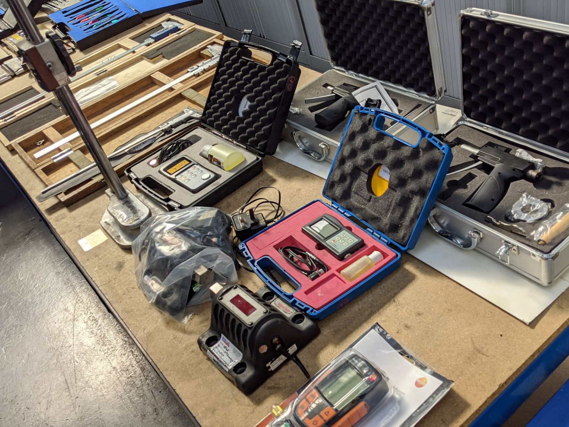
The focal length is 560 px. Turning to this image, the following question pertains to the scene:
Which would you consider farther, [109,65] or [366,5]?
[109,65]

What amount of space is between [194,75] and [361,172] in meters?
1.03

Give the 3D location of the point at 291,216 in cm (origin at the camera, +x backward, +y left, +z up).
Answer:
(-145, -2, -1)

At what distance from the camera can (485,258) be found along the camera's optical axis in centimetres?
125

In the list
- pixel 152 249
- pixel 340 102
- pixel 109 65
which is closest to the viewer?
pixel 152 249

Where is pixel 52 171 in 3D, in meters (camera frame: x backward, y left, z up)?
(-1.93, 0.78, 0.14)

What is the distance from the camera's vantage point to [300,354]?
1184mm

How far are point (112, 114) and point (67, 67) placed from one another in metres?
0.75

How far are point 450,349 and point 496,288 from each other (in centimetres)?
19

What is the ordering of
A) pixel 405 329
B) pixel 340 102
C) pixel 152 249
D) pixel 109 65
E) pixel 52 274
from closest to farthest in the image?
pixel 405 329, pixel 152 249, pixel 340 102, pixel 109 65, pixel 52 274

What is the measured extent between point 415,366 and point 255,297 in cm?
36

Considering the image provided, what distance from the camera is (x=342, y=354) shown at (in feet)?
3.57

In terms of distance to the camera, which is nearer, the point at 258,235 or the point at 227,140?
the point at 258,235

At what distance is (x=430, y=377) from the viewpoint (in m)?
1.03

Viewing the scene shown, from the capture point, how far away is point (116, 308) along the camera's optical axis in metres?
1.41

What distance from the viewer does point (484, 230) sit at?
47.4 inches

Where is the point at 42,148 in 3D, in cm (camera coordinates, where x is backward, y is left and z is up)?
(-203, 86, 23)

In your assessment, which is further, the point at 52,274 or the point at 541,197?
the point at 52,274

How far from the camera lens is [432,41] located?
1.49 metres

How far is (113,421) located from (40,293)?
85 centimetres

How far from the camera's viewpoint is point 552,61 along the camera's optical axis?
4.09ft

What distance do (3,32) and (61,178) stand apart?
1.43 meters

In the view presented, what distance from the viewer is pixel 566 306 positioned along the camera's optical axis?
1.11m
